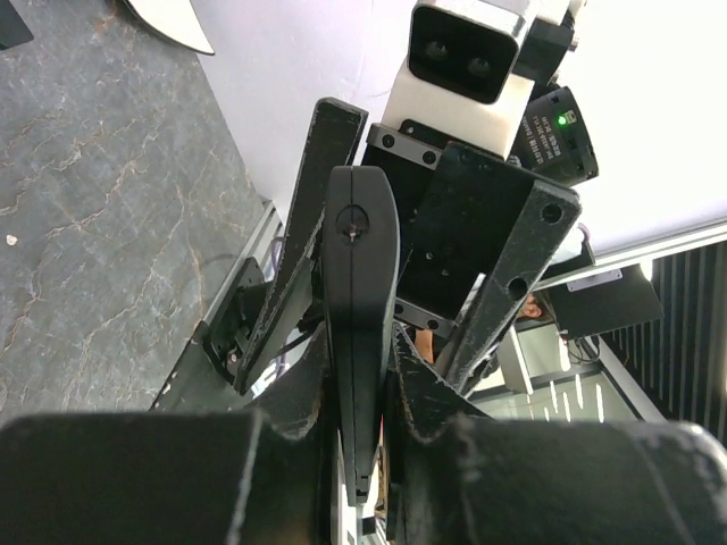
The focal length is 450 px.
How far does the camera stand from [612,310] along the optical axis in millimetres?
969

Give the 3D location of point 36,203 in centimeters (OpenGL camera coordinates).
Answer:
(-21.6, 4.5, -28.5)

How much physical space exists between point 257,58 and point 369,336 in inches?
27.65

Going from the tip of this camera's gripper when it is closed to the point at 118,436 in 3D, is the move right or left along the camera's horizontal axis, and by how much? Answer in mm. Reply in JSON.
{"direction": "left", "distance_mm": 16}

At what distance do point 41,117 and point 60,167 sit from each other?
0.036 m

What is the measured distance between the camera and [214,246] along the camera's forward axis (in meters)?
0.518

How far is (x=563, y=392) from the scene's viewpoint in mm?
4459

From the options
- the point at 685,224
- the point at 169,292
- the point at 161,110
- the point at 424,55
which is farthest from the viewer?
the point at 685,224

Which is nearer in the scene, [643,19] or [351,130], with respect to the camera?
[351,130]

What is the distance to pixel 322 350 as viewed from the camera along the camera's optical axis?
0.113 metres

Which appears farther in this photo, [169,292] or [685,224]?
[685,224]

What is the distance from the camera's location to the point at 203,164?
55.3 cm

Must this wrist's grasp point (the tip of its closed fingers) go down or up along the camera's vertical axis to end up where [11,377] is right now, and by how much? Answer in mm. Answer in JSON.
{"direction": "down", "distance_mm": 37}

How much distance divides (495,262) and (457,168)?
0.046 meters

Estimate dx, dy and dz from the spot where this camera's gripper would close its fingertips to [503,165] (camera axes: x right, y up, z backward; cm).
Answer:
(5.8, 6.5, -3.7)

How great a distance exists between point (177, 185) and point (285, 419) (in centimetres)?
46.0

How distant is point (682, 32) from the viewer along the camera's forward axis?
0.651 metres

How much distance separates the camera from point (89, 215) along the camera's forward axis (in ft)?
1.080

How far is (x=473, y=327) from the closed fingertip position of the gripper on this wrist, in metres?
0.052

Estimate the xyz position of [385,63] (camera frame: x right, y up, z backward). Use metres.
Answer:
(0.023, 0.325, -0.685)

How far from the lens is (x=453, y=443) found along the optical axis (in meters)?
0.041

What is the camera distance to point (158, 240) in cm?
41.0

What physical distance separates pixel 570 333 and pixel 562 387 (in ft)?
12.903

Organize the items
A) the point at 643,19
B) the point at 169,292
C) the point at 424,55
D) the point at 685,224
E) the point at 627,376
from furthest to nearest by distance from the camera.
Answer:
the point at 627,376 > the point at 685,224 > the point at 643,19 > the point at 169,292 > the point at 424,55

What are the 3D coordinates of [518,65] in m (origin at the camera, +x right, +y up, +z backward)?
(0.059, 0.083, -0.175)

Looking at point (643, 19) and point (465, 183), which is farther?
point (643, 19)

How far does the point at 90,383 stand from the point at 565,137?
326 millimetres
